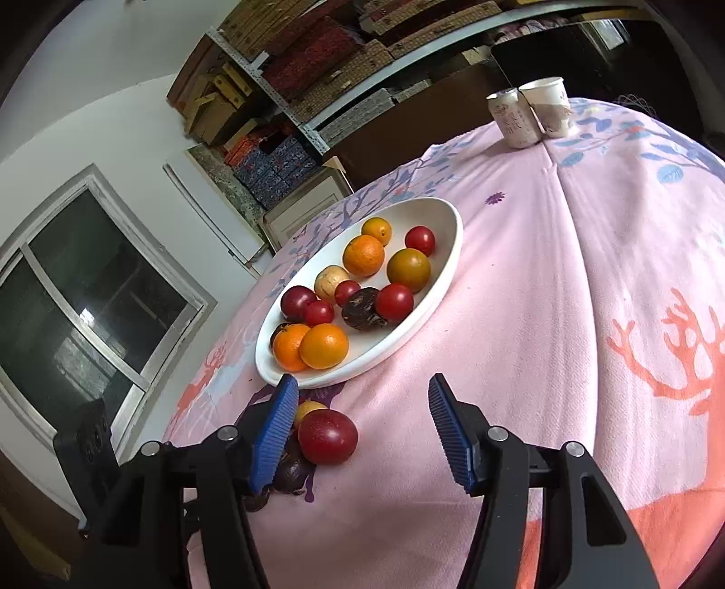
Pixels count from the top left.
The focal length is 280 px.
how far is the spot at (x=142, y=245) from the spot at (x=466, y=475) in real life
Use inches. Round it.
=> About 65 inches apart.
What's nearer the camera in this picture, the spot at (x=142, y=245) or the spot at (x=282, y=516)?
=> It looks like the spot at (x=282, y=516) is nearer.
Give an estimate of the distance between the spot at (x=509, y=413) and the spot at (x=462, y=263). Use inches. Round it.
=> It comes to 6 inches.
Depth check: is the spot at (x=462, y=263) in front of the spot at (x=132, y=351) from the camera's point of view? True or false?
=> true
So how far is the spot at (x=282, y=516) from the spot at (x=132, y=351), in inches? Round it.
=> Around 54 inches.
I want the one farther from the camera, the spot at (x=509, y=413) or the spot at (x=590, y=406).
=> The spot at (x=509, y=413) sits farther back.
